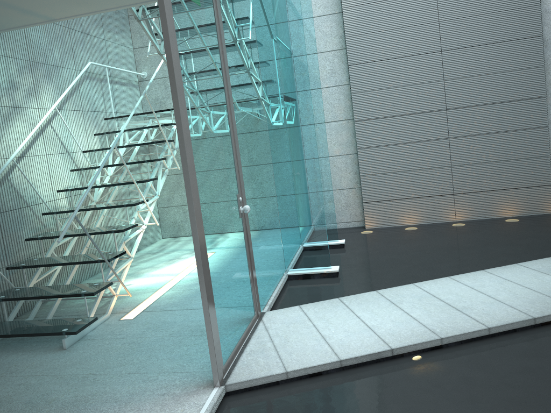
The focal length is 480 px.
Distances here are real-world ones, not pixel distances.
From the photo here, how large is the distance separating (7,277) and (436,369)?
3096 mm

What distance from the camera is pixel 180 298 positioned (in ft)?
11.8

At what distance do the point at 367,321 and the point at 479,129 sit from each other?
3229 millimetres

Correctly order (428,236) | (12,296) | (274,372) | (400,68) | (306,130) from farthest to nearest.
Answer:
(400,68)
(428,236)
(306,130)
(12,296)
(274,372)

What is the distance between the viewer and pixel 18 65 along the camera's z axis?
3935 millimetres

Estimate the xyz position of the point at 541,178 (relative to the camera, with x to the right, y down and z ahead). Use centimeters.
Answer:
(283, -12, 508)

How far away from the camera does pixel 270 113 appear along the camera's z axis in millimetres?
3816

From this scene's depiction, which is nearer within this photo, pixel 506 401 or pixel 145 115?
pixel 506 401

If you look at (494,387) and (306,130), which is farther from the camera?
(306,130)

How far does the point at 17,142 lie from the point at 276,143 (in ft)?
6.84

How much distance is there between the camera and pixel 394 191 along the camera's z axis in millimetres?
5395

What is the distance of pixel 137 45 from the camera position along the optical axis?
5.92 meters

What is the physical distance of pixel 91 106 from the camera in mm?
4909

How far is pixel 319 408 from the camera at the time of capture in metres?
2.04

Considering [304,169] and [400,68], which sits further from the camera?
[400,68]

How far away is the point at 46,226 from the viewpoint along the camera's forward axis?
13.4 ft

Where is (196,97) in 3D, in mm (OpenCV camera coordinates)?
(-385, -448, 2313)

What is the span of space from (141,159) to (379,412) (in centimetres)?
460

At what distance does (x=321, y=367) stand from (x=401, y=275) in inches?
62.0

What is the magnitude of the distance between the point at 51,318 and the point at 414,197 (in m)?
3.82

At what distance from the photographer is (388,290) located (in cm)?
320

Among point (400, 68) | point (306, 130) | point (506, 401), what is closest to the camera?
point (506, 401)

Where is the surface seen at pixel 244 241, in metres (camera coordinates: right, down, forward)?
(-0.19, 0.31, 2.88)
